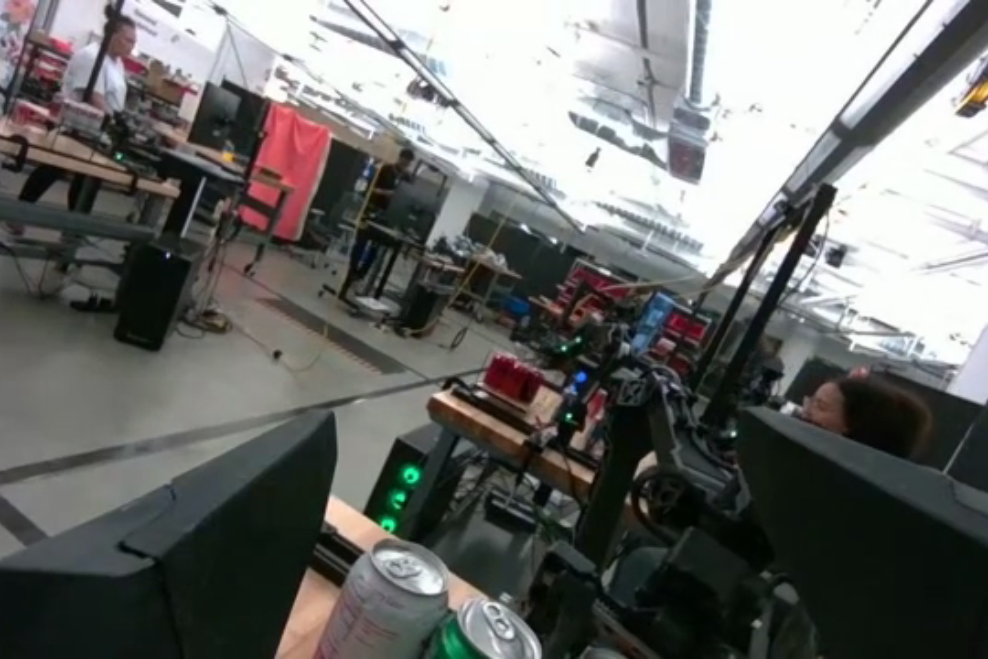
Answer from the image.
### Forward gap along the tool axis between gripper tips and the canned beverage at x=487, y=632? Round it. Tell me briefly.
About 7 in, forward only.

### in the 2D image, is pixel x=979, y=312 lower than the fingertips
No.

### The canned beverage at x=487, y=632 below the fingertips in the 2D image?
Yes.

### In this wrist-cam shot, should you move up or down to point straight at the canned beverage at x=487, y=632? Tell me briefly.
Looks like down.

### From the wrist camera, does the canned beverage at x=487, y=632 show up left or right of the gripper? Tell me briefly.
From what I can see, left.

